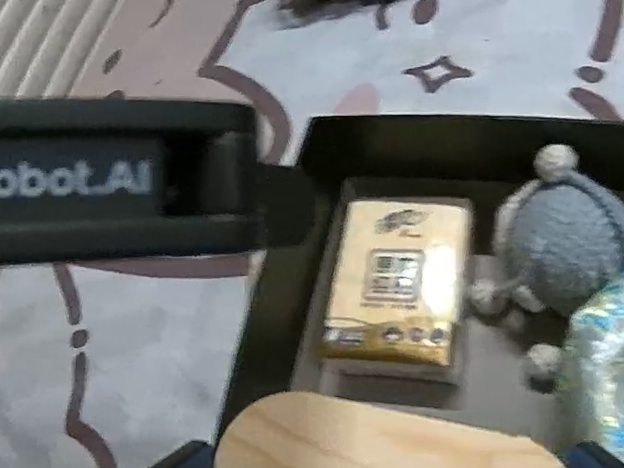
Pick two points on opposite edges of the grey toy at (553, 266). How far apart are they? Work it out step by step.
Physical span ≈ 5.5 cm
Edges: (518, 306), (617, 197)
Apparent span = √((617 - 518)² + (306 - 197)²) = 147 px
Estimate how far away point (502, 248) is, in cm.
23.0
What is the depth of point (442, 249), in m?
0.246
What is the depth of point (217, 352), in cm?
29.1
